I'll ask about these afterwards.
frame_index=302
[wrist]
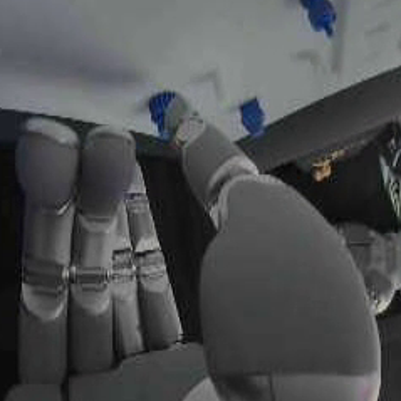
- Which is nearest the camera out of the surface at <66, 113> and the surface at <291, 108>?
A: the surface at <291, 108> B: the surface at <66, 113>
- B: the surface at <66, 113>
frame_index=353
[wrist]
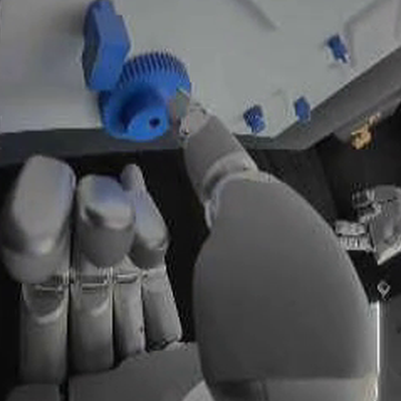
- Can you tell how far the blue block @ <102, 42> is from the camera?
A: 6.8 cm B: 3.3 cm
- A: 6.8 cm
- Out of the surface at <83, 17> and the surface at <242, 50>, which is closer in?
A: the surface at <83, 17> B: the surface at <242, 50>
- A: the surface at <83, 17>
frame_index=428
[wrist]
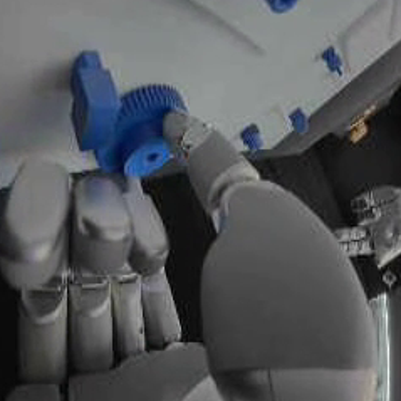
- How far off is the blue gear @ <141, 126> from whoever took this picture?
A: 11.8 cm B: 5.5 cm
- A: 11.8 cm
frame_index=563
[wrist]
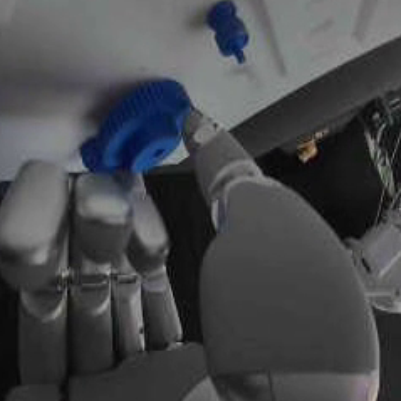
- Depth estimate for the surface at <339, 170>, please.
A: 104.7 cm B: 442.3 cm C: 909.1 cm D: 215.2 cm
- D: 215.2 cm
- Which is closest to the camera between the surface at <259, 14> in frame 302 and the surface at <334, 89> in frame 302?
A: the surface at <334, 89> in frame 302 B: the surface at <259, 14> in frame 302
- B: the surface at <259, 14> in frame 302
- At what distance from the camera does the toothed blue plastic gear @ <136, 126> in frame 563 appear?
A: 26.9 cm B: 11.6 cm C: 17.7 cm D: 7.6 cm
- B: 11.6 cm
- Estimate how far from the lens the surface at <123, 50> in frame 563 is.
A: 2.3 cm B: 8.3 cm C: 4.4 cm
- B: 8.3 cm
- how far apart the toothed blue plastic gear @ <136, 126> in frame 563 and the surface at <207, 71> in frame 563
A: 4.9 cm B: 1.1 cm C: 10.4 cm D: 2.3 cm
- A: 4.9 cm
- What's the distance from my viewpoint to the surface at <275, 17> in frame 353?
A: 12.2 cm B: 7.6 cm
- A: 12.2 cm
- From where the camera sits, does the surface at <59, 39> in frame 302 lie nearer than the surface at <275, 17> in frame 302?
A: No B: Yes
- B: Yes
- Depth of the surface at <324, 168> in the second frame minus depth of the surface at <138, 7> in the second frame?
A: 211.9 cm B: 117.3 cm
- A: 211.9 cm
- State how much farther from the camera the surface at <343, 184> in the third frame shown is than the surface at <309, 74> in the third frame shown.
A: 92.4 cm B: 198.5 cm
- B: 198.5 cm
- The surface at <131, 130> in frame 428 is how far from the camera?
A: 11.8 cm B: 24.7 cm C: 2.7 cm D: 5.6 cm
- A: 11.8 cm
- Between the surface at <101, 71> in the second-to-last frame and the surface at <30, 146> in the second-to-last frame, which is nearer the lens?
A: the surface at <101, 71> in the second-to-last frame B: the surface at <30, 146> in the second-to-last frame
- A: the surface at <101, 71> in the second-to-last frame
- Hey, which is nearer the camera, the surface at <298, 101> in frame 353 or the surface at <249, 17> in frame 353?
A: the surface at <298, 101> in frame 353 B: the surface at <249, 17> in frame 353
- B: the surface at <249, 17> in frame 353
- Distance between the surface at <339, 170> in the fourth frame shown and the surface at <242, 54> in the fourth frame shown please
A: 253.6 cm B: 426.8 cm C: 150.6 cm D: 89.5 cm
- A: 253.6 cm
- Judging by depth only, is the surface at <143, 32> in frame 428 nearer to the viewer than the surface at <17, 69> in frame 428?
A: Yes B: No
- B: No
